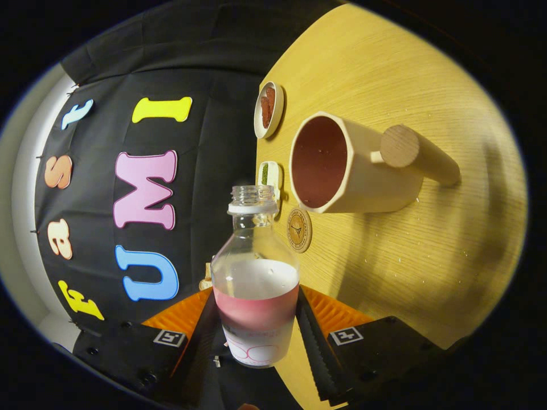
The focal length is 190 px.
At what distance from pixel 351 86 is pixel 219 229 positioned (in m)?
0.697

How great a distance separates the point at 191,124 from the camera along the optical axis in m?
0.678

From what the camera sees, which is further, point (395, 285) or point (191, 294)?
point (191, 294)

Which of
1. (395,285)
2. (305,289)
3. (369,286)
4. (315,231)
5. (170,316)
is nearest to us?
(170,316)

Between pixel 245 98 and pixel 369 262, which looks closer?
pixel 369 262

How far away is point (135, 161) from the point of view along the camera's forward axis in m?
0.602

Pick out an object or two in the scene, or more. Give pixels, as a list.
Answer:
- beige cup [346, 165]
- small round dish [269, 109]
- round wooden handle [417, 153]
- clear plastic bottle [256, 285]
- table [431, 239]
- round wooden coaster [298, 229]

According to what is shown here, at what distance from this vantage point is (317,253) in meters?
0.331

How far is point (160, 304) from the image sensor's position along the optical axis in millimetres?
628

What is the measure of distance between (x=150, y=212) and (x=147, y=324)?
70.6 centimetres

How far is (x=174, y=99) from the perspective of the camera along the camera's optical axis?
64.2 cm

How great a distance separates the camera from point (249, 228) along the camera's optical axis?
0.111 m

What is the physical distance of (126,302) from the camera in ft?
1.856

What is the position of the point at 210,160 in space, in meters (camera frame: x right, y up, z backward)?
(-0.253, 0.211, -0.710)

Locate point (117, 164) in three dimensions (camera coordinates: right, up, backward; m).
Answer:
(-0.659, 0.209, -0.571)

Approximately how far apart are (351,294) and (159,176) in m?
0.759

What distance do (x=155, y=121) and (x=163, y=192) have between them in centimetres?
37.9

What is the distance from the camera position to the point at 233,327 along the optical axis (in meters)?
0.102
